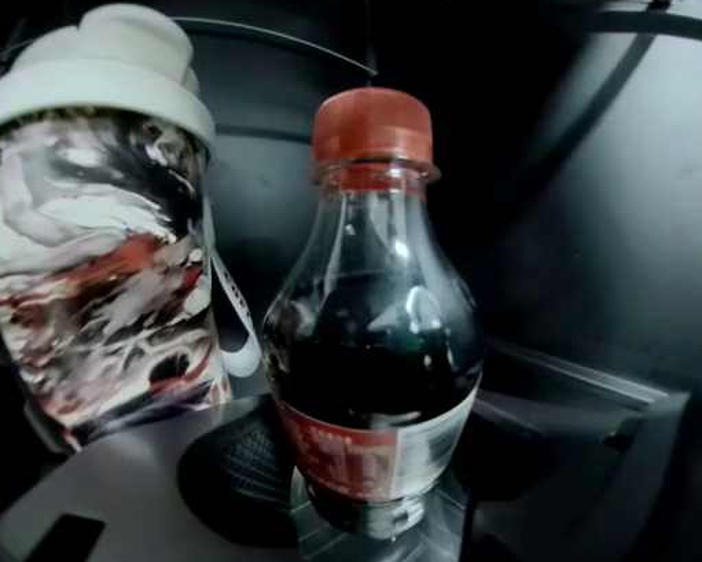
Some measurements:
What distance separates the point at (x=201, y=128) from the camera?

4.6 cm

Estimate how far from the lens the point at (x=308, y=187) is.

13.4 cm

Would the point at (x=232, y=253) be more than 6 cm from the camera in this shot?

yes

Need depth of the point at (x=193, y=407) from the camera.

4.8 cm

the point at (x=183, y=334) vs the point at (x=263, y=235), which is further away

the point at (x=263, y=235)

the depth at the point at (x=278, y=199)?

12.4 cm

